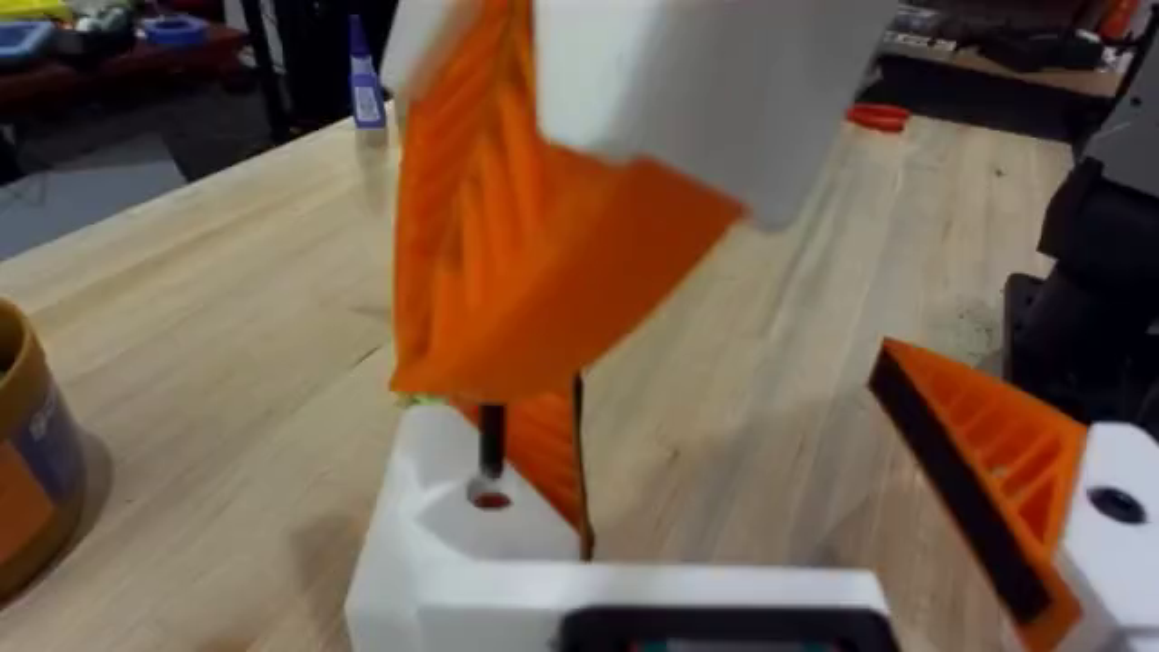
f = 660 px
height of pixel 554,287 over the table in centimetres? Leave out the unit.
24.6
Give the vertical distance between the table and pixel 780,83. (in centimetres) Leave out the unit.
26.9
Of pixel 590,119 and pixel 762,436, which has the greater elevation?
pixel 590,119
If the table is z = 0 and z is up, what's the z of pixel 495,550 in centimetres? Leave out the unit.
18.3
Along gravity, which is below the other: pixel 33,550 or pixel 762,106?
pixel 33,550
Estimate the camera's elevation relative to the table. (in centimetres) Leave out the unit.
28.7
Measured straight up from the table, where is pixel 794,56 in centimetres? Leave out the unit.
27.1
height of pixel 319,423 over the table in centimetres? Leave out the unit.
0.0
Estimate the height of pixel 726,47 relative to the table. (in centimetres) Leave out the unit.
27.3
